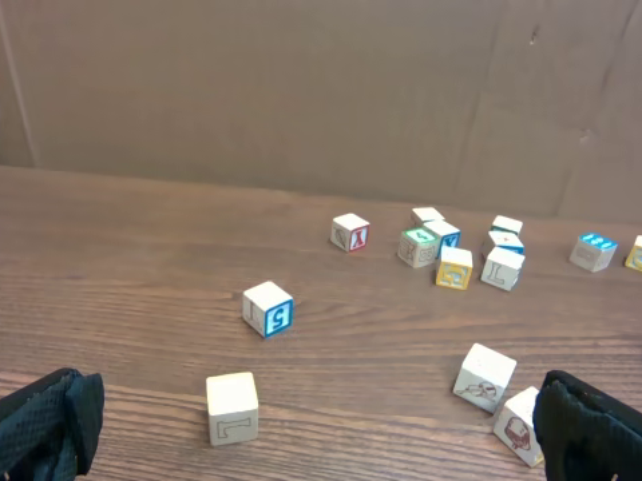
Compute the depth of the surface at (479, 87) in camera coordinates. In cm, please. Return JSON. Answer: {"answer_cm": 55.7}
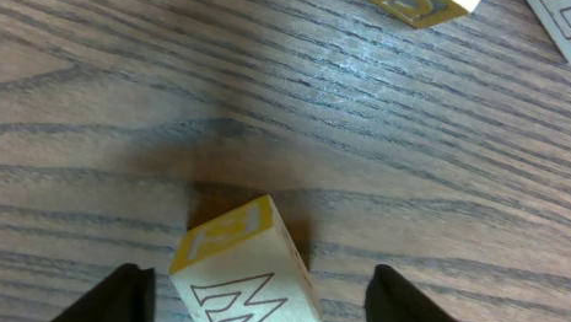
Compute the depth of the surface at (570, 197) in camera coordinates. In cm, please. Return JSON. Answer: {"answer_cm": 13.5}
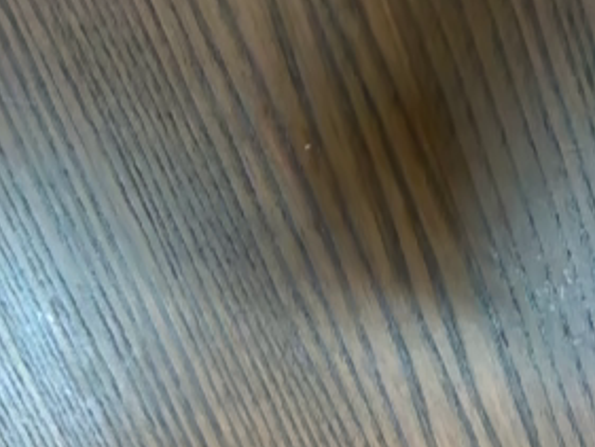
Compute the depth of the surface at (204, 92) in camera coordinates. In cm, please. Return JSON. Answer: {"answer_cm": 15.4}
